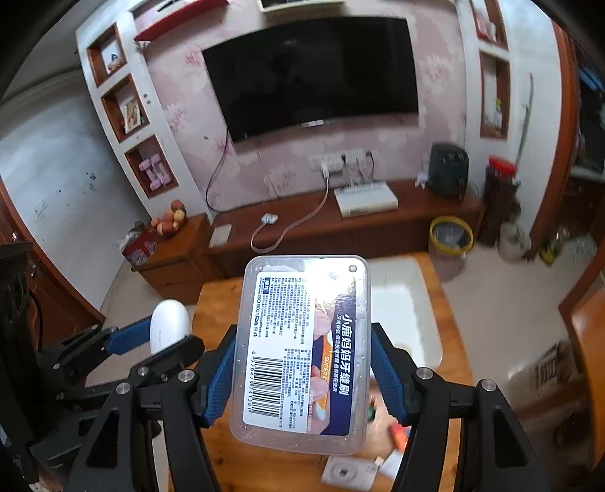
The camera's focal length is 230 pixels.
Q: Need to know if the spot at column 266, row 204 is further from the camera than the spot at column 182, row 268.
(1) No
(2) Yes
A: (2)
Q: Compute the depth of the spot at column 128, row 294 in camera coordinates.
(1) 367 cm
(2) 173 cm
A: (2)
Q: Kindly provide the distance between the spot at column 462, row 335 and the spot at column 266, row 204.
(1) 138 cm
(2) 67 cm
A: (1)
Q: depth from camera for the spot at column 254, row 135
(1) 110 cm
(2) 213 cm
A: (1)
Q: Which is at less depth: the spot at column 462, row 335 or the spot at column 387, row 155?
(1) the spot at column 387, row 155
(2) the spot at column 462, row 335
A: (2)
